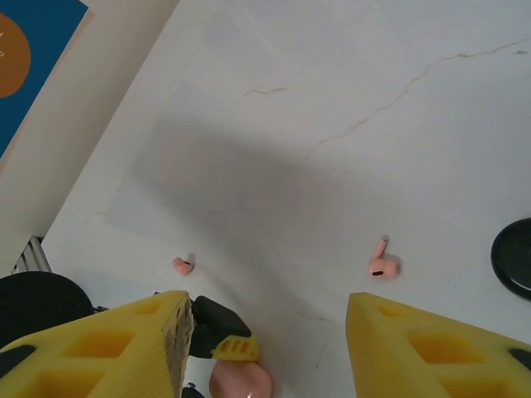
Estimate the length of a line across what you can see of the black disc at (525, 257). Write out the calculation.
Real size ~ 4.6 cm
Edges: (525, 218), (525, 299)
Apparent size = 299 - 218 = 81 px
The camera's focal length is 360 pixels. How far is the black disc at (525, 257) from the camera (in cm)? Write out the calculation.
Depth = focal length * real size / apparent size = 360 * 4.6 / 81 = 20.4 cm
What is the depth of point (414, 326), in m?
0.07
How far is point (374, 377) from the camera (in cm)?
7.3
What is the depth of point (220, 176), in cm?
44.3
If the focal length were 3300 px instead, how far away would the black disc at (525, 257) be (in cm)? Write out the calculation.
Depth = focal length * real size / apparent size = 3300 * 4.6 / 81 = 187.4 cm
